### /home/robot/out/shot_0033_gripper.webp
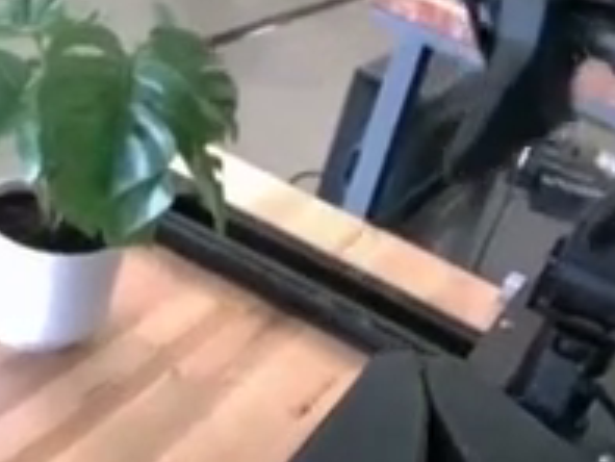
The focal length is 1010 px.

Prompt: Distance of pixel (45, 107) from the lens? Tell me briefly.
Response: 0.513 m or so.

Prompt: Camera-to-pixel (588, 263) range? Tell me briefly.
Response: It's roughly 0.663 m from the lens.

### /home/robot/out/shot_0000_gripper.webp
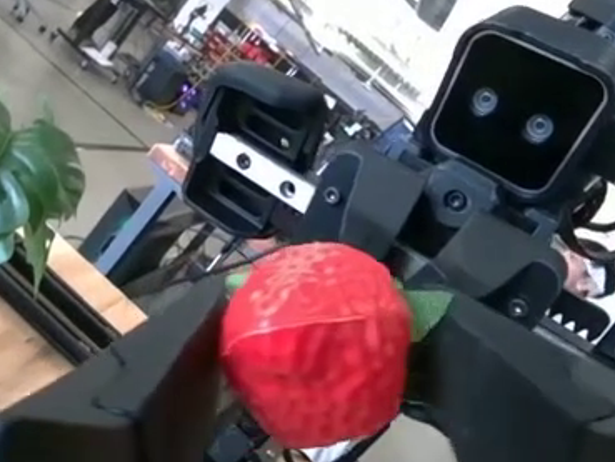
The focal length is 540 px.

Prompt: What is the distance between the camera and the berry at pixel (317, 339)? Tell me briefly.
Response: That's 0.091 m.

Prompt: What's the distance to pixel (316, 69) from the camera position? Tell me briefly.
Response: 5.028 m from the camera.

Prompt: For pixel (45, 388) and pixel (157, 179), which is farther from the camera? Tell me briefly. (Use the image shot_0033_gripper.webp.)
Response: Pixel (45, 388), by depth.

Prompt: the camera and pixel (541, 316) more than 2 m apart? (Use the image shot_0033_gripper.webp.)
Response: No.

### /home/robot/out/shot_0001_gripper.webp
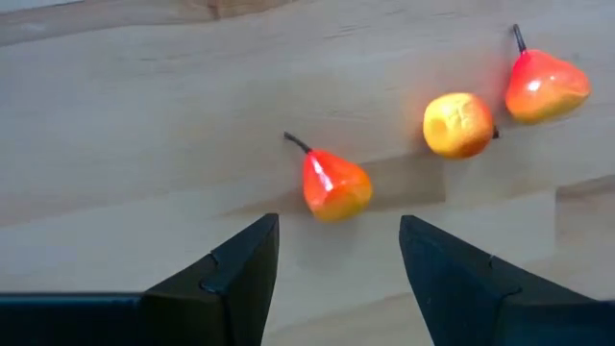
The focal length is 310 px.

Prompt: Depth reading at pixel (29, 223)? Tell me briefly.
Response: I'd estimate 0.143 m.

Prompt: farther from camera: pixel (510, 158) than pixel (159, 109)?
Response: Yes.

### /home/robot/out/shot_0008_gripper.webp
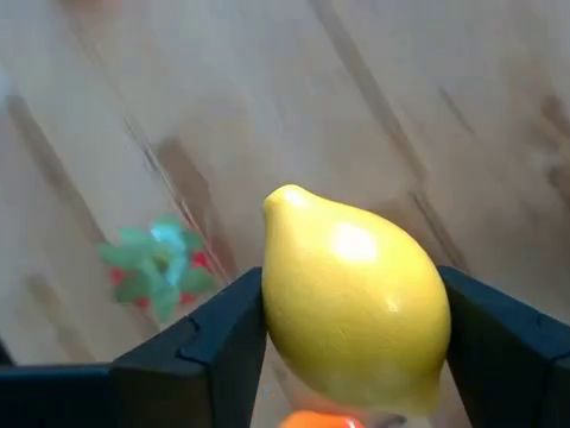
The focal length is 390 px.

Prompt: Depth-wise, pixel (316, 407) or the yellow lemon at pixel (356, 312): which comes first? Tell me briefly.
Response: Closer: the yellow lemon at pixel (356, 312)

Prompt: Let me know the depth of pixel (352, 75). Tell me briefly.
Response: Around 0.124 m.

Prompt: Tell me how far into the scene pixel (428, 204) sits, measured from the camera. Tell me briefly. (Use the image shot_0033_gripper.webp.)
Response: 2.373 m.

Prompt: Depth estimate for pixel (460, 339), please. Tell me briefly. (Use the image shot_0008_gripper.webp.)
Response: Around 0.084 m.

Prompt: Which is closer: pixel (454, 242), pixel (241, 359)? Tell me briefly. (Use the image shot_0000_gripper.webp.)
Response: Pixel (241, 359), it seems.

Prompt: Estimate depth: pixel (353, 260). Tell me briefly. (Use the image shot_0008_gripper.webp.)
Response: 0.081 m from the camera.

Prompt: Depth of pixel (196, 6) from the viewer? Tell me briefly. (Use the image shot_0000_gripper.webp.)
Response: It's about 5.037 m away.

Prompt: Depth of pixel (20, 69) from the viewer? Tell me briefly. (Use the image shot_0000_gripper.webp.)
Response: Approximately 3.960 m.

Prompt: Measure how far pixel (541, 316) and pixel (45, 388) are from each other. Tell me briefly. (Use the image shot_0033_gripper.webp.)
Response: Looks like 0.344 m.

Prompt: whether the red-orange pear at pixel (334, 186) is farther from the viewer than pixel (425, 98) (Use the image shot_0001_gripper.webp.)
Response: No.

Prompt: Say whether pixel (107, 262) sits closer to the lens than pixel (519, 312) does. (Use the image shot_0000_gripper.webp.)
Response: No.

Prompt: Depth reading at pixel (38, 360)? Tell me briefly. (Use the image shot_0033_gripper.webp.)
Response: I'd estimate 0.639 m.

